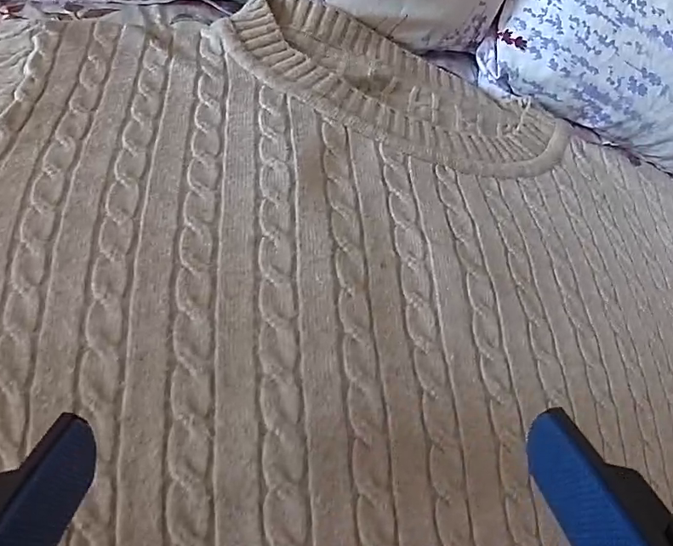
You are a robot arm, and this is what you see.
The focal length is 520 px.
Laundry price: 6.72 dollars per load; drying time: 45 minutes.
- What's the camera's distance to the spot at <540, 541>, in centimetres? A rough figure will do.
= 15
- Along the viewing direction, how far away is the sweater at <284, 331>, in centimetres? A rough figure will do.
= 17
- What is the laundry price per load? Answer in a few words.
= 6.72 dollars
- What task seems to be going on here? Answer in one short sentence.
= The gripper seems to be about to fold or pick up clothing that is laid out flat.
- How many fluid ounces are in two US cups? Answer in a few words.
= 16 fluid ounces
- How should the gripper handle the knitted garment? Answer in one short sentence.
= Grip it gently so the knit doesn't snag or stretch.
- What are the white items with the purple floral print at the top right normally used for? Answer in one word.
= Sleeping
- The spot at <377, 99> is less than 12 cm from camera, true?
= Nope
